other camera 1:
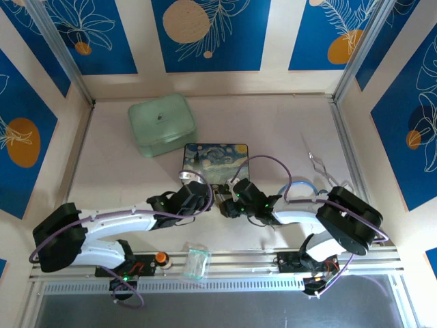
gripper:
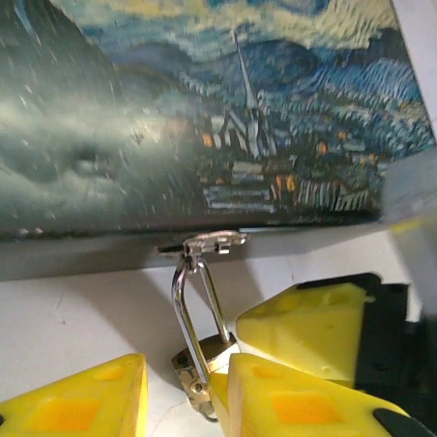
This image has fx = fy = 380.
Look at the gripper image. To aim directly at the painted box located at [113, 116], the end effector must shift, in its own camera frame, up.
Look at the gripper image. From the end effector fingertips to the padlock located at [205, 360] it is 2.6 inches.
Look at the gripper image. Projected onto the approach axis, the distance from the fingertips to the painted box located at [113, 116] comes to 1.3 inches.
